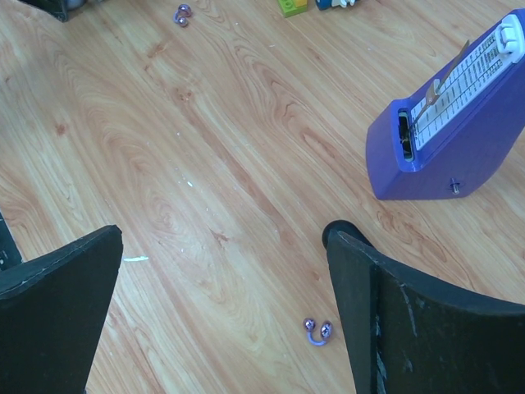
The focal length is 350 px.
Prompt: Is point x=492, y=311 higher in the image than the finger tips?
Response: No.

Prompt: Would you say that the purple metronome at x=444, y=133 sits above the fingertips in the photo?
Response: Yes.

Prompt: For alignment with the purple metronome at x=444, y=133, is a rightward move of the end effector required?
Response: Yes.

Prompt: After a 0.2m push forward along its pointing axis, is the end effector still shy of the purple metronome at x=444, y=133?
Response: No.

